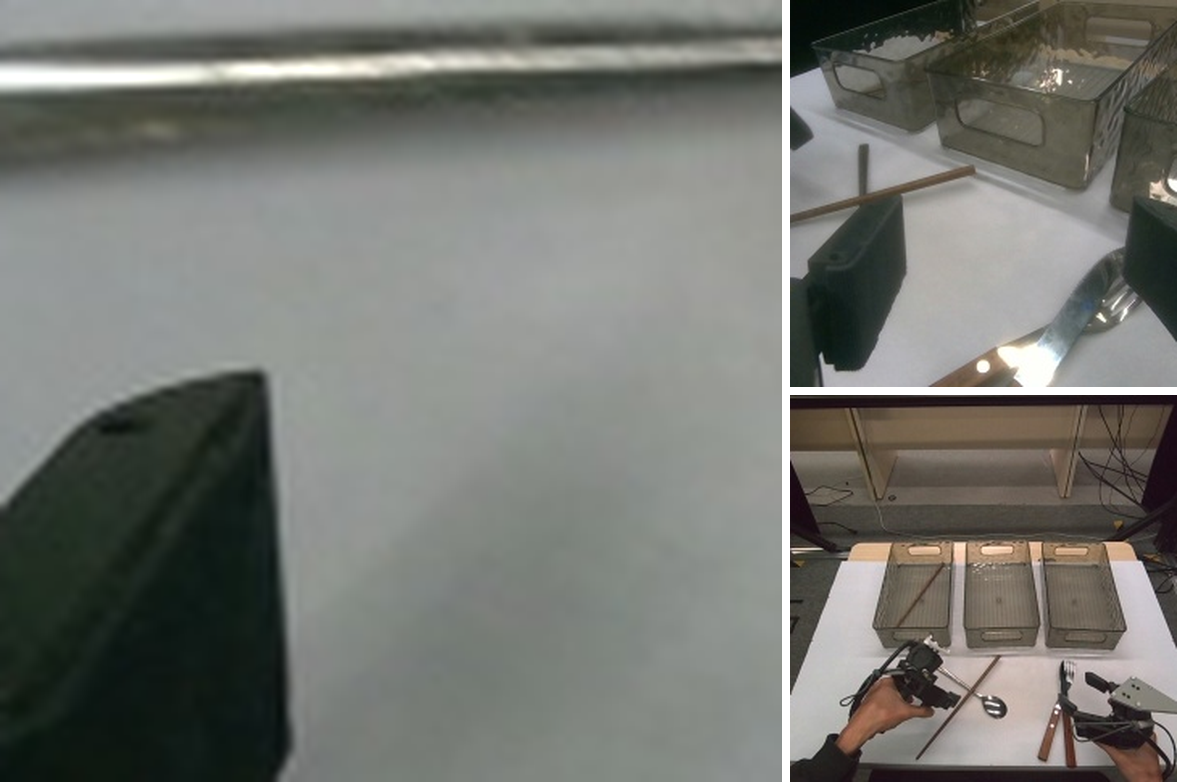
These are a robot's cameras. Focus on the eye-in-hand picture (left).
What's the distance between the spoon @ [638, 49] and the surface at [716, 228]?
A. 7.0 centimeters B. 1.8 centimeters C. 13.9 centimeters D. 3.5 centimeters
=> B
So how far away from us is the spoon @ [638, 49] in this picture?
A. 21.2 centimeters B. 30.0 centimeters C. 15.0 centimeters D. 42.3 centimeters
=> C
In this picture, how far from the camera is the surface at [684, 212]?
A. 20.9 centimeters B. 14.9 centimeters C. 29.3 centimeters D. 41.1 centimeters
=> B
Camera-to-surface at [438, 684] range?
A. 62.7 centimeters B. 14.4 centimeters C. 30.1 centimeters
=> B
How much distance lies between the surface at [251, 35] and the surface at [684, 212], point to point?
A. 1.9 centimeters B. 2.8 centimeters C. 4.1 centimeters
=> C
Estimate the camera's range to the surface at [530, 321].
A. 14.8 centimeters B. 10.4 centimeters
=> A
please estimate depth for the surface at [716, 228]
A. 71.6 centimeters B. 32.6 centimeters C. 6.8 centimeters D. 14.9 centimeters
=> D
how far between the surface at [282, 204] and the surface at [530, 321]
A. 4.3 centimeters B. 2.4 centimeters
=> B
